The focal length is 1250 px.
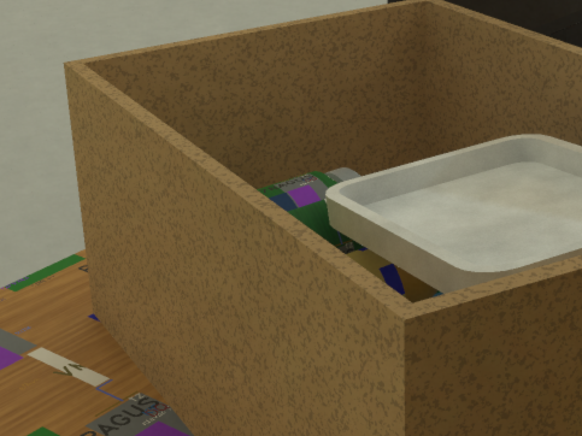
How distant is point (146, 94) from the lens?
0.77 meters

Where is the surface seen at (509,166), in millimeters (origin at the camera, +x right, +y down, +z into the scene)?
(124, -29, 722)

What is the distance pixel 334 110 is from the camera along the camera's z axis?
84.0 cm

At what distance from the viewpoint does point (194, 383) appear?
0.66m

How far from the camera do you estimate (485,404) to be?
1.541 ft

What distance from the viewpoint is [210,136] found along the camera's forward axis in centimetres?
80.2

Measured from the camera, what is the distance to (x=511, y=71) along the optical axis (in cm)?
77.6

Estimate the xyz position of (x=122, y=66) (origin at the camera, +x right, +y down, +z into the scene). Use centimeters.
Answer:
(-10.2, -9.2, 75.7)

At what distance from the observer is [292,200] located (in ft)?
2.29

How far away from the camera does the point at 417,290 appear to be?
2.138ft

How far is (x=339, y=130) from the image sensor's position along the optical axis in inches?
33.35

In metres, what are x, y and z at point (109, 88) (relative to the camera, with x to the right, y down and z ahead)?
(-0.101, -0.072, 0.697)
